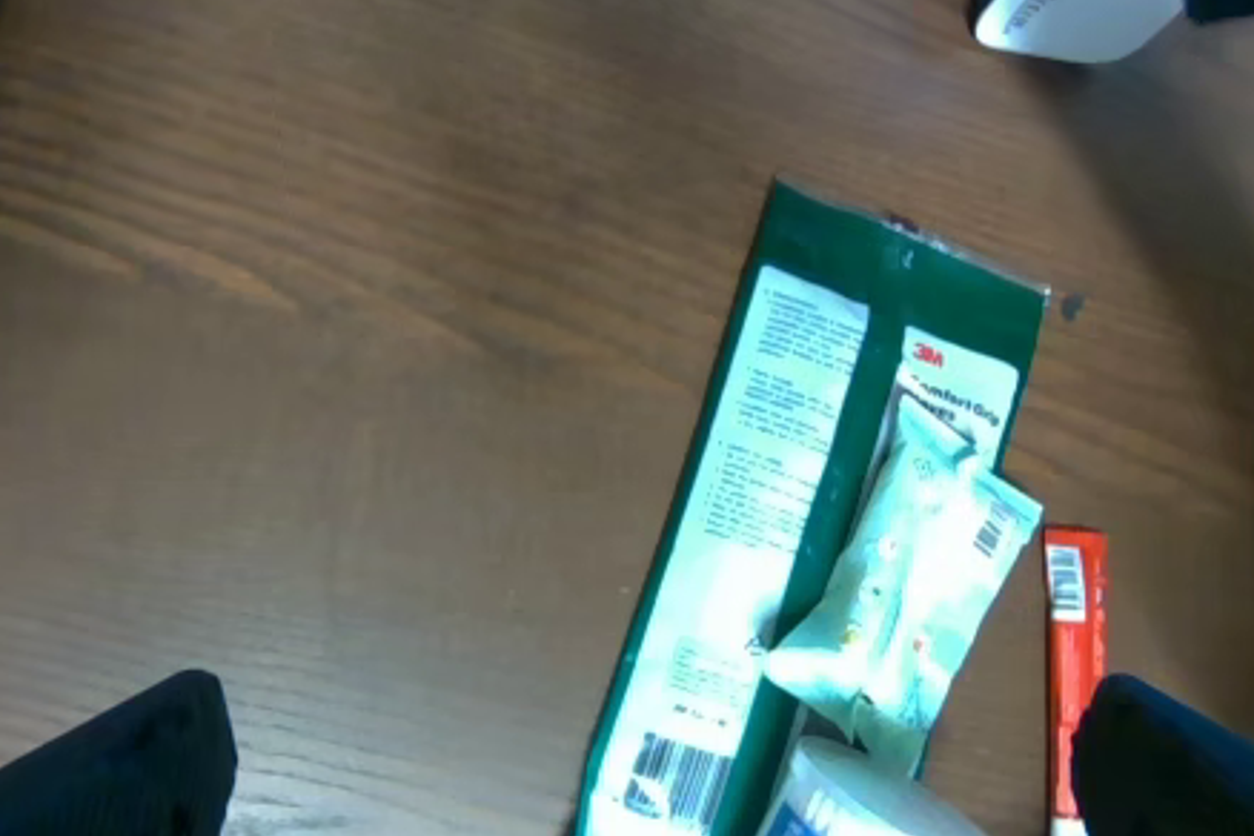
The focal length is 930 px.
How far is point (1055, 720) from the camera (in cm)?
41.2
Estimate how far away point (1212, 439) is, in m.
0.452
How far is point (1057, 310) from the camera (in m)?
0.442
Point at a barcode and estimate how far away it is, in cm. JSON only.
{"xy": [679, 771], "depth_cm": 35.9}
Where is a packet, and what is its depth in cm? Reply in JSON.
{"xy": [871, 657], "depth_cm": 35.3}
